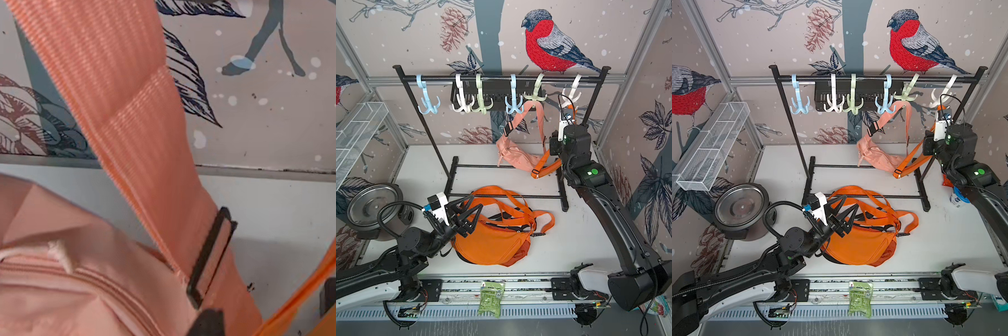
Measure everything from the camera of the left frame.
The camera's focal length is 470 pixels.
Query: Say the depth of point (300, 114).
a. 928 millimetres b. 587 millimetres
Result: b
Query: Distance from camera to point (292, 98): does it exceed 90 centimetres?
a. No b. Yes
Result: a
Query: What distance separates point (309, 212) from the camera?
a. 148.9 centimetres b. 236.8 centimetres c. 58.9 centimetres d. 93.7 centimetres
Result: c
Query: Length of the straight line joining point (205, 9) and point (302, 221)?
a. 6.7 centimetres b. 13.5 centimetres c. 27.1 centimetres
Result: c
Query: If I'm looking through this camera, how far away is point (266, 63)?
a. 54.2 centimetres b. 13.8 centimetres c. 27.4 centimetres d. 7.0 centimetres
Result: a
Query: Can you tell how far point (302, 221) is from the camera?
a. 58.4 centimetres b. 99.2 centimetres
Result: a
